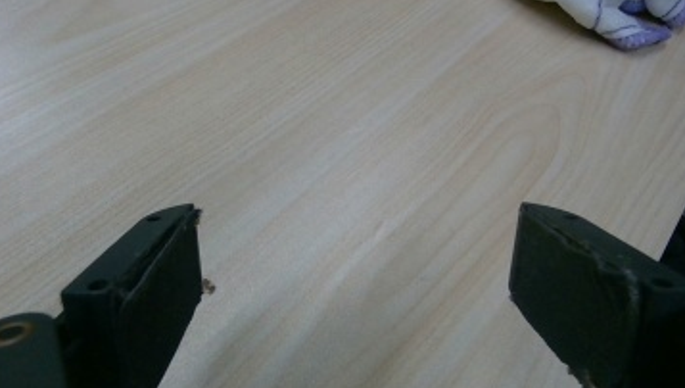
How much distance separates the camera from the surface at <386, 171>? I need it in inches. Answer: About 6.3 in.
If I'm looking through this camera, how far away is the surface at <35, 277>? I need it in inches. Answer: About 4.6 in.
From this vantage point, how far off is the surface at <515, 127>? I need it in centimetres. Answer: About 18.3 cm.
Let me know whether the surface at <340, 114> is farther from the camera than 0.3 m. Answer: No.
